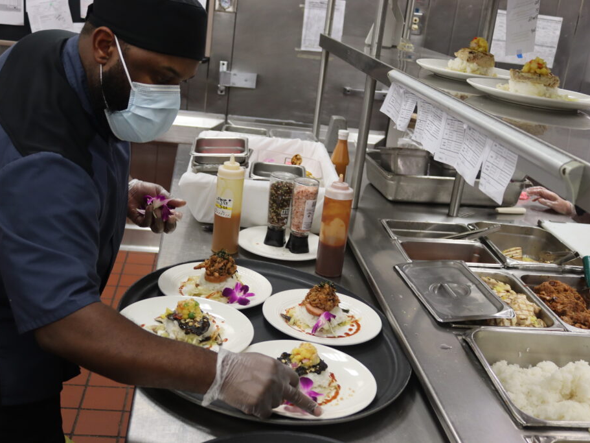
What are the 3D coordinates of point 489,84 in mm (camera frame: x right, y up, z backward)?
(496, 349, -1533)

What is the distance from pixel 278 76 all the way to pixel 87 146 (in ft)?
11.6

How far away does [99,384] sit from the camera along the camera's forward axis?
9.94ft

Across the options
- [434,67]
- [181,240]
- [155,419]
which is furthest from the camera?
[181,240]

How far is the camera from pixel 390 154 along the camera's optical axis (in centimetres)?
295

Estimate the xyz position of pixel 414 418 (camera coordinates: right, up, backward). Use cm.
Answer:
(28, -46, -139)

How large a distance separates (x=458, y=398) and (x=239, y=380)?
0.53 m

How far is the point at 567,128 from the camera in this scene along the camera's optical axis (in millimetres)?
1225

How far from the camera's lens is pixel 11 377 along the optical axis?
55.8 inches

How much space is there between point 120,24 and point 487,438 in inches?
46.4

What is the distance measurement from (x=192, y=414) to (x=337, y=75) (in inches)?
150

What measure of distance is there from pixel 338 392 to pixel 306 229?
832 millimetres

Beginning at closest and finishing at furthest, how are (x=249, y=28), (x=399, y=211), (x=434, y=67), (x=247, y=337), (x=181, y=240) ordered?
(x=247, y=337)
(x=434, y=67)
(x=181, y=240)
(x=399, y=211)
(x=249, y=28)

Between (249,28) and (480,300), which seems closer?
(480,300)

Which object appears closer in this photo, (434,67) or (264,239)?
(434,67)

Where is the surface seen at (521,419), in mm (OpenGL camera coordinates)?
(497, -436, -1321)

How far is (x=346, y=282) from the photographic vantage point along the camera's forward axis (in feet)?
6.68

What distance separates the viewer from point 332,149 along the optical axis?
3.46 m

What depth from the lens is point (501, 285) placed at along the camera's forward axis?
2024 millimetres

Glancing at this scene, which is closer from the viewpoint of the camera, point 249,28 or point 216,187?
point 216,187

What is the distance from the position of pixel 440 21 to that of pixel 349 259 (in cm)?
322

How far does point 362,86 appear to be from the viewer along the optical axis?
15.8 feet

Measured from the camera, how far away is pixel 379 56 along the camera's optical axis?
2.33 metres
